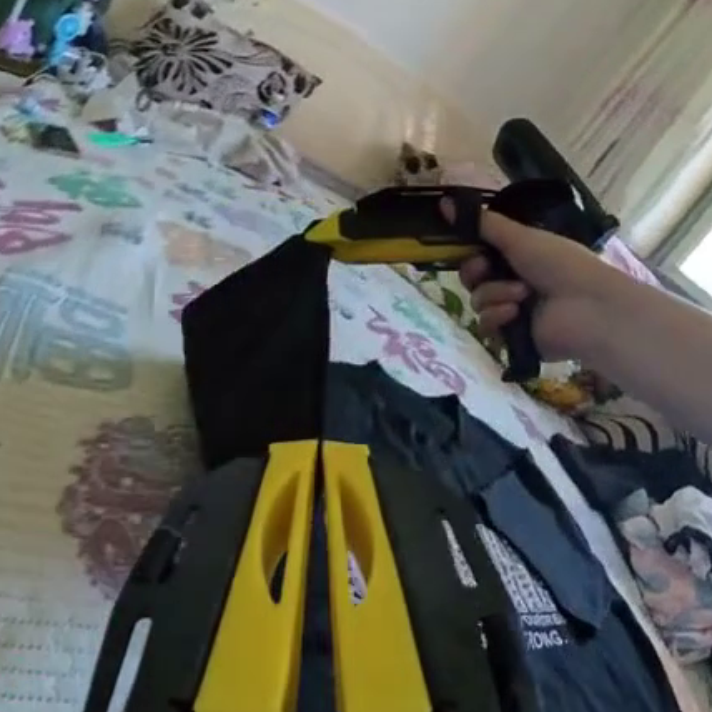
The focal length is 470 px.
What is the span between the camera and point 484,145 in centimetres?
211.4

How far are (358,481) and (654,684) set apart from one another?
0.638m

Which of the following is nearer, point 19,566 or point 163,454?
point 19,566

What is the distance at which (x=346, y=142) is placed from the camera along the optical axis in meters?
1.901

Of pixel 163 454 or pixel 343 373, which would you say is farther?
pixel 343 373

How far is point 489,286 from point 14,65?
63.61 inches

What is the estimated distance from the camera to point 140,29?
130.3 centimetres

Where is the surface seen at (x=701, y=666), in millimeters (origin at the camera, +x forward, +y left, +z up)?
(574, -630, -510)

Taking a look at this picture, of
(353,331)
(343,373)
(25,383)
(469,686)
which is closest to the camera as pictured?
(469,686)

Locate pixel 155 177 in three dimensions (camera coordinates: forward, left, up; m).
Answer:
(0.886, 0.404, 0.381)

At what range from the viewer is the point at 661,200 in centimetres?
161.6

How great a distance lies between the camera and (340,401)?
0.521m

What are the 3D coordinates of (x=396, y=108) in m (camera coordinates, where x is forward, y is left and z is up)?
(1.915, -0.187, 1.080)

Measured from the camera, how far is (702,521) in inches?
25.88

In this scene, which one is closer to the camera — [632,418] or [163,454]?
[163,454]

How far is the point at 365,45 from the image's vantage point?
1.751 m

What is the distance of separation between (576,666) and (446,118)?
215.8 cm

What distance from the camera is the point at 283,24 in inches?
63.07

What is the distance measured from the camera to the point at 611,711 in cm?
35.4

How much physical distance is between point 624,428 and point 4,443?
132.7 cm

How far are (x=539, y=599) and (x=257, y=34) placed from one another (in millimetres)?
1990

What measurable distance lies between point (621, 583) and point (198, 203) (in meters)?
1.024

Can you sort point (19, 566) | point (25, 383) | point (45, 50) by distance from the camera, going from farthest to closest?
point (45, 50), point (25, 383), point (19, 566)
